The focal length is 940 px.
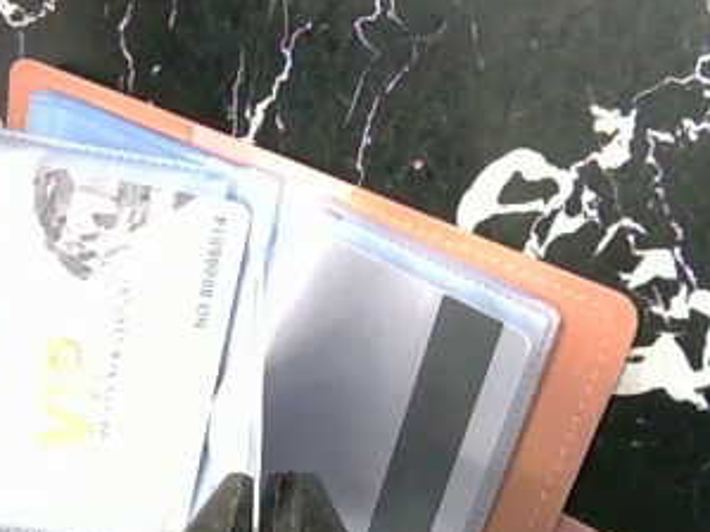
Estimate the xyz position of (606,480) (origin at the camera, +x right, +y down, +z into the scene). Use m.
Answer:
(0.043, 0.037, 0.159)

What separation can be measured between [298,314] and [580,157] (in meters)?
0.063

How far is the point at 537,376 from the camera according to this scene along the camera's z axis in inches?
6.16

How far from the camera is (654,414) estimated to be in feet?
0.503

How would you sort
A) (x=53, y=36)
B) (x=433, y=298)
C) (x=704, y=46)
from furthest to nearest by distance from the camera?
(x=53, y=36)
(x=433, y=298)
(x=704, y=46)

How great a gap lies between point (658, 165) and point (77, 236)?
10.4cm

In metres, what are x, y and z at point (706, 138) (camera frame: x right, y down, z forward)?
(0.053, -0.019, 0.145)

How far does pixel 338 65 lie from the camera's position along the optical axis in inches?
7.15

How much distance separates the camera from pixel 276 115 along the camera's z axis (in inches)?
7.53

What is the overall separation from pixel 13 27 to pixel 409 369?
0.138 meters

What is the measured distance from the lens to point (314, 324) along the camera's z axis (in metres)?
0.185

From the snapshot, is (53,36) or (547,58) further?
(53,36)

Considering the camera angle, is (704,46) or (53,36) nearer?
(704,46)

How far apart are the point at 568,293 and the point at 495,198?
0.072ft

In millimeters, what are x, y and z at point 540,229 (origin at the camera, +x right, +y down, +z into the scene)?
(31, -6, 162)

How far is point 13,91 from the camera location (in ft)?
0.760

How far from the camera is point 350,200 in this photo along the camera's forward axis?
0.180 metres

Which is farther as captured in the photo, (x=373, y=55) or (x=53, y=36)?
(x=53, y=36)

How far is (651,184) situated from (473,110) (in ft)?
0.110

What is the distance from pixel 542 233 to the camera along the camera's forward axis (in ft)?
0.530

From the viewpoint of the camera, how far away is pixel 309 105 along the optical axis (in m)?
0.186

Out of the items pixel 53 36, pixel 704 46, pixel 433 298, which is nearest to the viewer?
pixel 704 46

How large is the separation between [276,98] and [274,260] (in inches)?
1.26
